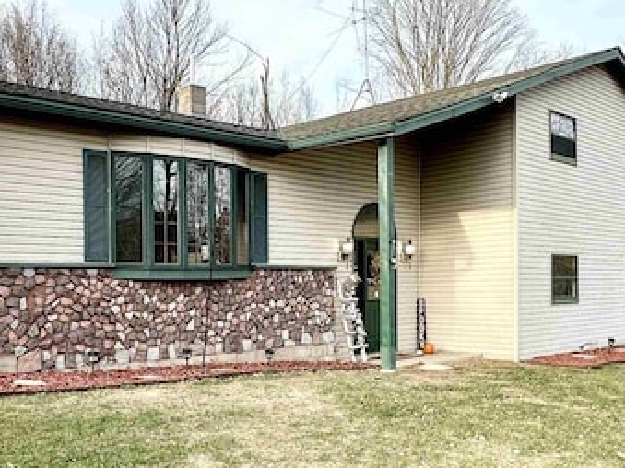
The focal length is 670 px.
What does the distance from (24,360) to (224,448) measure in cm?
351

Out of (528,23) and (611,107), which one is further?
(528,23)

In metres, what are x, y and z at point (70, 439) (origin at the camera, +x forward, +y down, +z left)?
(4.73, 1.53, 1.80)

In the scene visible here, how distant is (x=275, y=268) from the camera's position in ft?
32.7

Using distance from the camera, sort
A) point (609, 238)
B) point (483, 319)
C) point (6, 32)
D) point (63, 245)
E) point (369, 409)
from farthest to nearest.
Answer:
point (6, 32)
point (609, 238)
point (483, 319)
point (63, 245)
point (369, 409)

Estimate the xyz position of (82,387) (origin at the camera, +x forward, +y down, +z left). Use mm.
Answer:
(6529, 1568, 2351)

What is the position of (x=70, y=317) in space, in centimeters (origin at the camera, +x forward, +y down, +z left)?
(763, 99, 286)

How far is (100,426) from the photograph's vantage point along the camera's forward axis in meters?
5.15

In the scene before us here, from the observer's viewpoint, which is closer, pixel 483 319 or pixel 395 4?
pixel 483 319

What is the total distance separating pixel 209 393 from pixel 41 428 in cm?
211

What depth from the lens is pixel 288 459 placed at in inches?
185

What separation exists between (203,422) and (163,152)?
4.20m

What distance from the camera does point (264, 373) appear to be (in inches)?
327

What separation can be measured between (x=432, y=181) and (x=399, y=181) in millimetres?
599

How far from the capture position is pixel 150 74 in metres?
24.5

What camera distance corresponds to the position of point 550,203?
11714 mm

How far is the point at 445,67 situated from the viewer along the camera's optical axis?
2509 centimetres

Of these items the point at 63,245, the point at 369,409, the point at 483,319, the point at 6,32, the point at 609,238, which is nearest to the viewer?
the point at 369,409

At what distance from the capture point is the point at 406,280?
39.3 ft

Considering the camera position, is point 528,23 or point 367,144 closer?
point 367,144

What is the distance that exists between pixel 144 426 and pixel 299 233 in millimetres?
5519

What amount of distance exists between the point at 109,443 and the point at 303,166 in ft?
21.5

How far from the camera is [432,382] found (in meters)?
8.19
